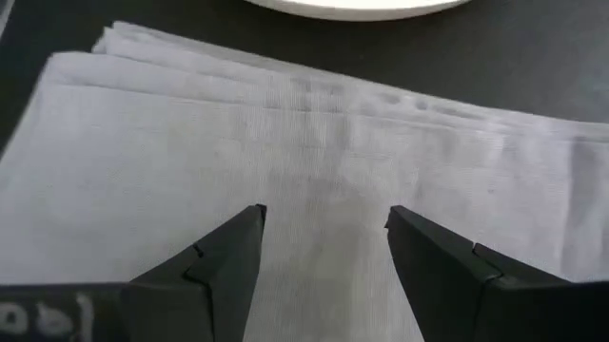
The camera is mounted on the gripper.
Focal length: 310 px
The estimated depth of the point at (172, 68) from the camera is 13 centimetres.
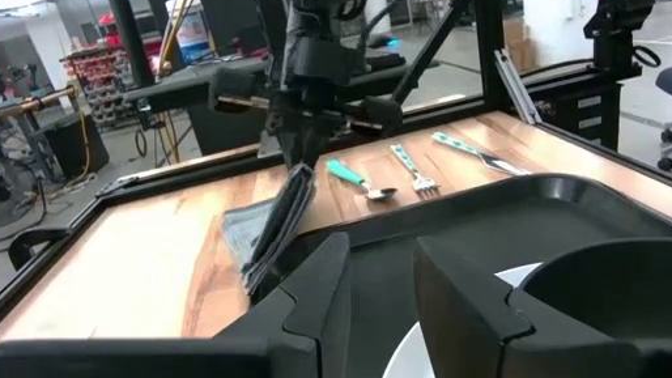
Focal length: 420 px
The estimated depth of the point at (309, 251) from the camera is 44 centimetres.
